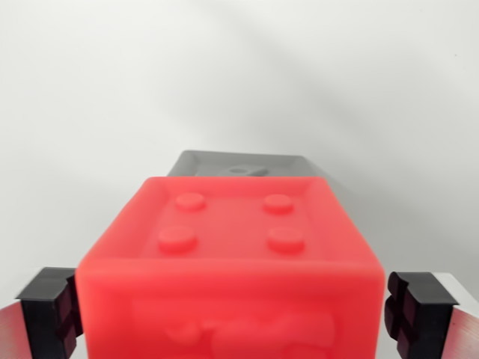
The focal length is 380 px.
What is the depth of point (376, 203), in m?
0.174
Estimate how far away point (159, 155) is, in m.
0.167
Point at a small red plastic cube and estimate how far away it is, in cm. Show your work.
Position in the image: (212, 267)
Edge pixels: (78, 267), (381, 267)
Span in pixels = 381 - 78 = 303 px
Physical span ≈ 5.4 cm
Depth = focal length * physical span / span in pixels = 380 * 5.4 / 303 = 6.8 cm
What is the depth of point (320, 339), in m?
0.072
